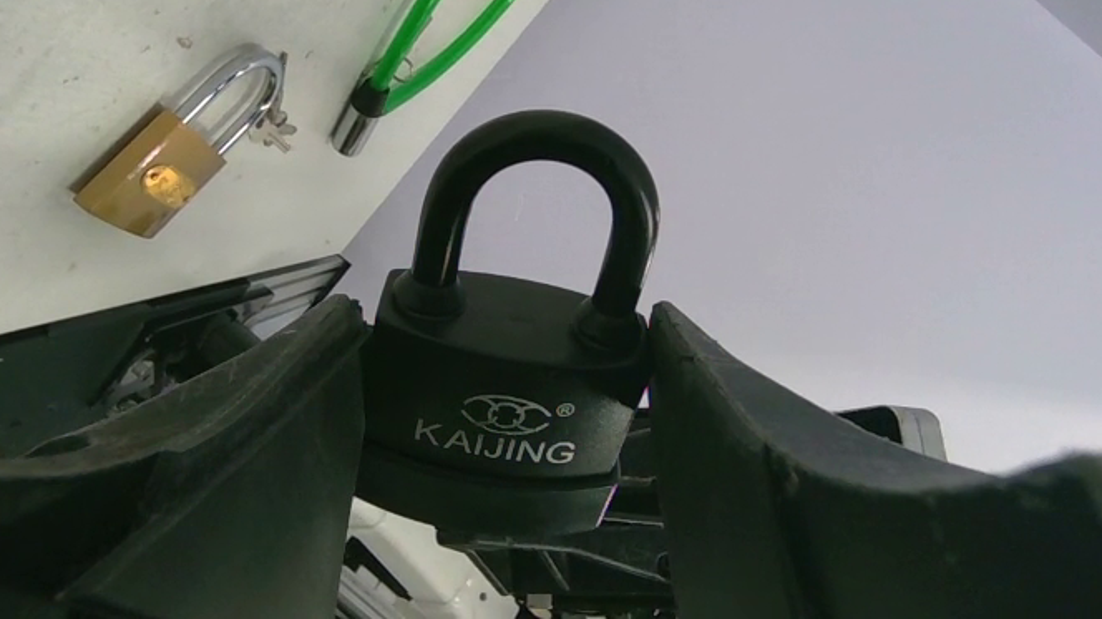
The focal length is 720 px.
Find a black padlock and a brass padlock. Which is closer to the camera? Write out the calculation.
Black padlock: at (505, 360), depth ≈ 12.7 cm
Brass padlock: at (168, 161), depth ≈ 29.8 cm
Depths: 12.7 < 29.8
Answer: black padlock
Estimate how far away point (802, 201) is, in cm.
82.6
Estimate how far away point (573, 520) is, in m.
0.14
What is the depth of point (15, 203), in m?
0.26
